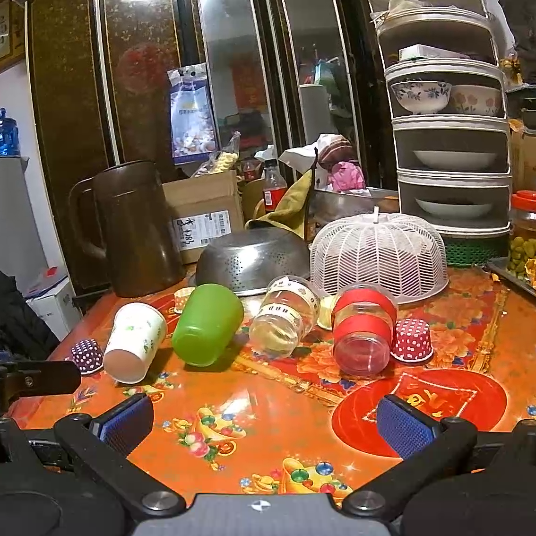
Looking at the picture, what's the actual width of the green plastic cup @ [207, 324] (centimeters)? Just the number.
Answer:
7
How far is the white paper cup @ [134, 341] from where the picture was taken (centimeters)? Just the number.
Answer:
37
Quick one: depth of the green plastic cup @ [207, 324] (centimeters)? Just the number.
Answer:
38
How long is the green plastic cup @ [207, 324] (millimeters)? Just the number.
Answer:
104
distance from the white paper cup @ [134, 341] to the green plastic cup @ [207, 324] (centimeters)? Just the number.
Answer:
8
